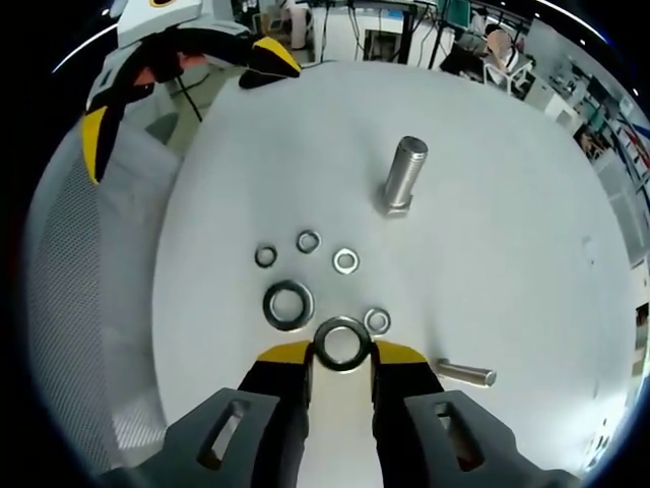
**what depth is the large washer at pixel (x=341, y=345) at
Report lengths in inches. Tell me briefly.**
About 5 inches.

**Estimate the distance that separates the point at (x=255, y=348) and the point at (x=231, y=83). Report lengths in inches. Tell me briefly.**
Approximately 18 inches.

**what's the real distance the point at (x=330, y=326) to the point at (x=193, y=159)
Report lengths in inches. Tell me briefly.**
Roughly 10 inches.

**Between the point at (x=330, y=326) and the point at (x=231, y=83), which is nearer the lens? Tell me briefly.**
The point at (x=330, y=326), I think.

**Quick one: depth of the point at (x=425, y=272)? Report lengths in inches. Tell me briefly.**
It's about 6 inches away.

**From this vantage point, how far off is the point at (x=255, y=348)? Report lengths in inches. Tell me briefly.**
Roughly 5 inches.

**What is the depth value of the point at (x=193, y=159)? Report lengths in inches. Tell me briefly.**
The point at (x=193, y=159) sits about 8 inches away.

